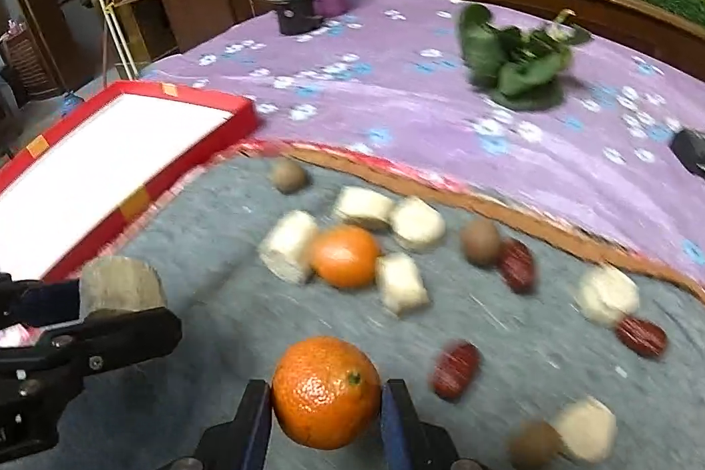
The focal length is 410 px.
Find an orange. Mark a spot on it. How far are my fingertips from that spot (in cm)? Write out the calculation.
Where the fingertips would meet: at (326, 403), depth ≈ 12.9 cm
Orange: at (326, 384), depth ≈ 10.9 cm
Ahead = object depth − fingertip depth = 10.9 − 12.9 = -2.0 cm
Right of the fingertips ≈ 0.0 cm
Down from the fingertips ≈ -1.1 cm
Distance = √(ahead² + right² + down²) = √((-2.0)² + 0.0² + (-1.1)²) = 2.3 cm
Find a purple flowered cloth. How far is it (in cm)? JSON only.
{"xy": [378, 83], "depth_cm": 36.3}
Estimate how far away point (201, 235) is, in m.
0.258
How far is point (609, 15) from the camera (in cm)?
73.6
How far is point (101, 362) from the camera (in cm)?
11.8
